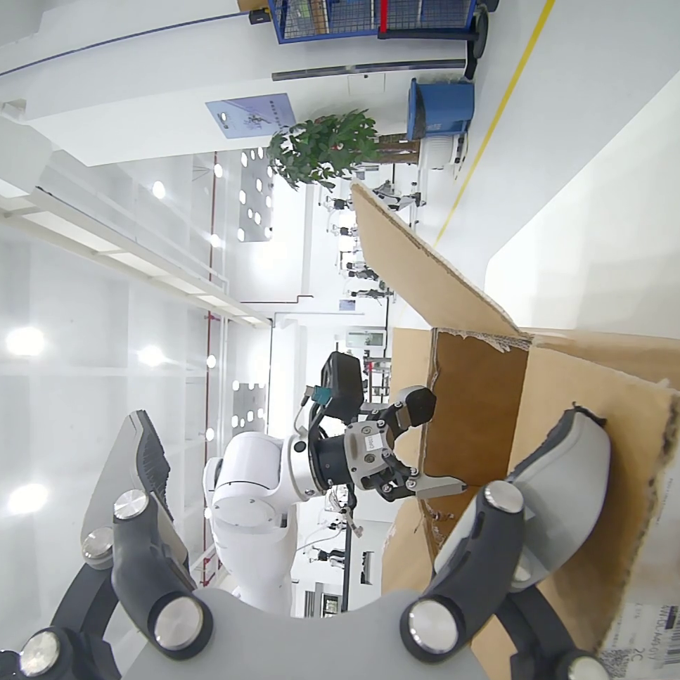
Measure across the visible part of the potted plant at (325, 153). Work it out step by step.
Real size ≈ 81.5 cm
Endpoints: (271, 166), (376, 141)
Apparent size = sqrt((376 - 271)^2 + (166 - 141)^2) = 108 px
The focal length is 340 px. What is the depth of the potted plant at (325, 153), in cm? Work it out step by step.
Distance from the camera = focal length * real size / apparent size = 340 * 81.5 / 108 = 256.6 cm
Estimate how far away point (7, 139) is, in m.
2.532
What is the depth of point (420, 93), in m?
2.137
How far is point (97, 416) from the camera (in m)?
4.090
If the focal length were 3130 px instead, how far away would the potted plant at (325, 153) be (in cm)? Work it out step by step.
Distance from the camera = focal length * real size / apparent size = 3130 * 81.5 / 108 = 2362.0 cm
